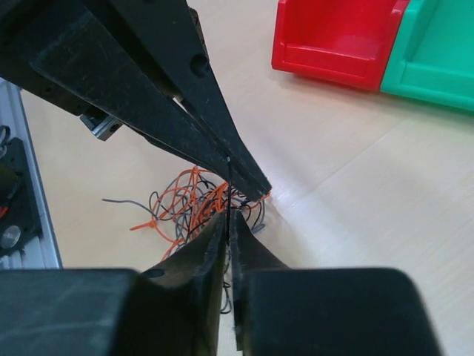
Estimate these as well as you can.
Right or left? Which way must the green open-fronted plastic bin at x=430, y=67 be moved for it to appear horizontally centred in the photo? Answer: left
What horizontal direction, left or right, takes the red open-fronted plastic bin at x=338, y=41 to the green open-fronted plastic bin at x=430, y=67 in this picture? Answer: right
